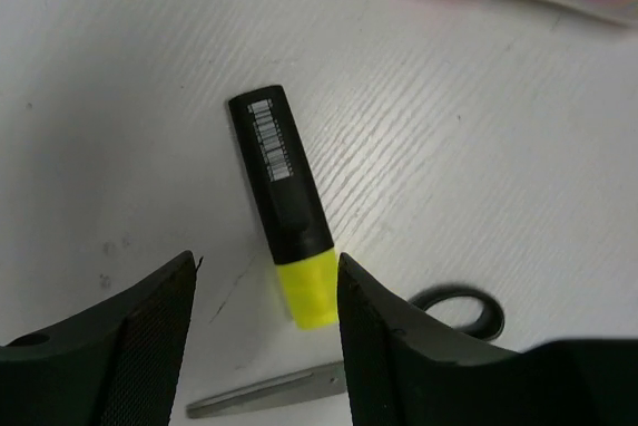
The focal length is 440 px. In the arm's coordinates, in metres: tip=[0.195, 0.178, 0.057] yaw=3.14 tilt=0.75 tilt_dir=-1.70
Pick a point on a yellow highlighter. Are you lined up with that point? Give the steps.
Yellow highlighter: at (290, 207)
Where the gripper would land if lowered straight down: (255, 235)
Error right in the picture ≈ 0.014 m
Error up in the picture ≈ 0.014 m
Picture right, in the arm's axes = (cos(yaw), sin(yaw)) = (cos(3.14), sin(3.14)) = (-1.000, 0.002)
Picture up, in the arm's axes = (-sin(yaw), cos(yaw)) = (-0.002, -1.000)
Move = error right × picture right + error up × picture up = 0.014 × (-1.000, 0.002) + 0.014 × (-0.002, -1.000) = (-0.014, -0.014) m
New position = tip + move = (0.195, 0.178) + (-0.014, -0.014) = (0.181, 0.164) m
Length of the move = √((-0.014)² + (-0.014)²) = 0.01980 m
Lined up (within 0.02 m)? 0.01980 < 0.02, so yes
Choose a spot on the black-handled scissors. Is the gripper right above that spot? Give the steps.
Black-handled scissors: at (324, 380)
Where the gripper would land if lowered straight down: (255, 235)
Error right in the picture ≈ 0.033 m
Error up in the picture ≈ -0.072 m
Picture right, in the arm's axes = (cos(yaw), sin(yaw)) = (cos(3.14), sin(3.14)) = (-1.000, 0.002)
Picture up, in the arm's axes = (-sin(yaw), cos(yaw)) = (-0.002, -1.000)
Move = error right × picture right + error up × picture up = 0.033 × (-1.000, 0.002) + (-0.072) × (-0.002, -1.000) = (-0.033, 0.072) m
New position = tip + move = (0.195, 0.178) + (-0.033, 0.072) = (0.162, 0.250) m
Length of the move = √((-0.033)² + 0.072²) = 0.079 m
Lined up (within 0.02 m)? 0.079 ≥ 0.02, so no
